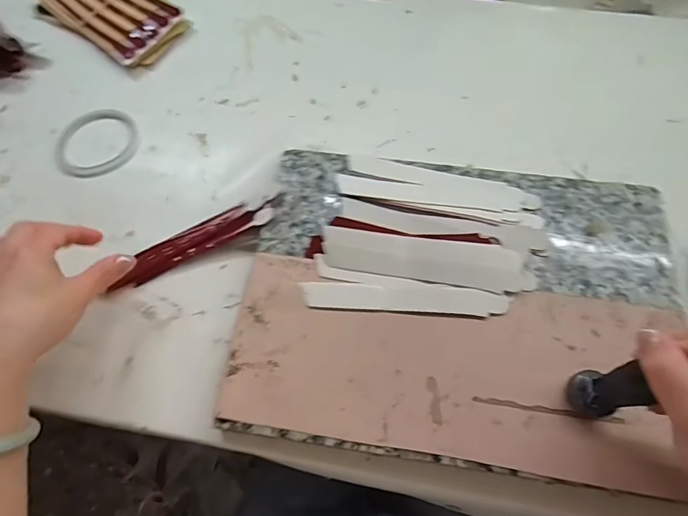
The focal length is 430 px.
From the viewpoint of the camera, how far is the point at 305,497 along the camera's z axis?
16.06 inches

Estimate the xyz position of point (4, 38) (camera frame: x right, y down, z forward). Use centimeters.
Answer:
(-40.9, -26.4, 51.9)

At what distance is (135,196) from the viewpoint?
1.510ft

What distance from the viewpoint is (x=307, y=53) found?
0.55 m

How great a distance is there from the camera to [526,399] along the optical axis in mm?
344

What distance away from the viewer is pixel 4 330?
0.966ft

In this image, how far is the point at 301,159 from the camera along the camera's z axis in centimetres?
45.1

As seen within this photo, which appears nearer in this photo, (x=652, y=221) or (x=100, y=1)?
(x=652, y=221)

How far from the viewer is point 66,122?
0.51m

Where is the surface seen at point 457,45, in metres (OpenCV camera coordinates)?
(0.146, -0.274, 0.555)

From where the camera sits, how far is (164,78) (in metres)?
0.54

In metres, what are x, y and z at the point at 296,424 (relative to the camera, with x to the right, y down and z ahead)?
(-0.037, 0.131, 0.340)

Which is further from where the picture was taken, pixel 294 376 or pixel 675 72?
pixel 675 72

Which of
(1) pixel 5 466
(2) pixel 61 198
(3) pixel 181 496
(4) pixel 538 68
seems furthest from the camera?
(3) pixel 181 496

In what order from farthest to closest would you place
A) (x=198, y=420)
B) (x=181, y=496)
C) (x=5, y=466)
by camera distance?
(x=181, y=496)
(x=198, y=420)
(x=5, y=466)

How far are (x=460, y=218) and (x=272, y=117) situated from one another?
25.7 centimetres

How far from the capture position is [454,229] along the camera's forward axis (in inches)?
15.81

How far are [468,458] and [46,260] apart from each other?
13.88 inches

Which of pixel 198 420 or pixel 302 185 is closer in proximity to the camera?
pixel 198 420

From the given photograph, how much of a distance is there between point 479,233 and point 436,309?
3.38 inches

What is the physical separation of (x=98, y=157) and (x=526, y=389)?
19.32 inches

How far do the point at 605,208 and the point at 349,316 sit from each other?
275 millimetres

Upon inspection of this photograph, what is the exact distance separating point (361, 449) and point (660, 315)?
11.10 inches
